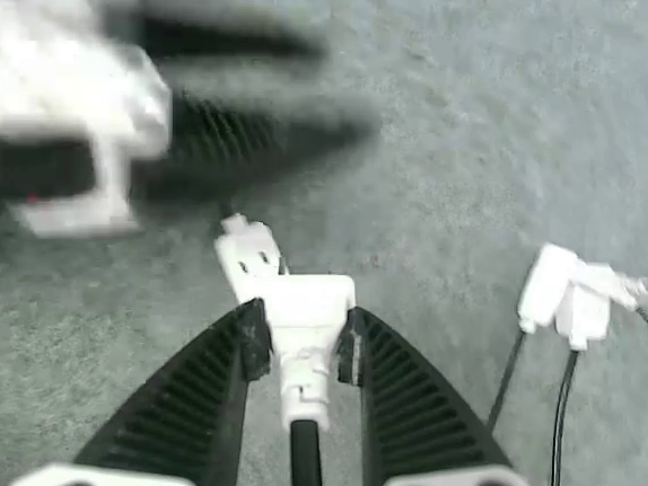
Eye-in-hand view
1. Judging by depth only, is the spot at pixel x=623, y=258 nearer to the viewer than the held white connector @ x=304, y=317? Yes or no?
no
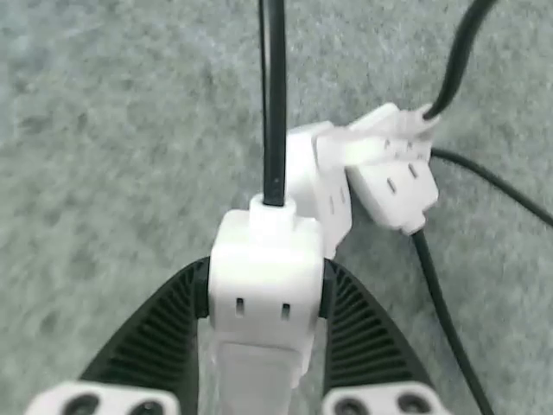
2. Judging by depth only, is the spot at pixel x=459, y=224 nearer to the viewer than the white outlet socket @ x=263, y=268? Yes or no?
no
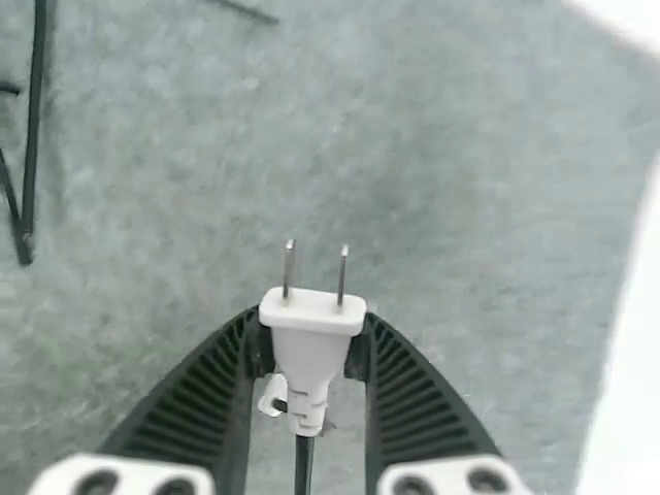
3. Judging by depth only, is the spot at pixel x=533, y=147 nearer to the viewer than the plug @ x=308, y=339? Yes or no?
no
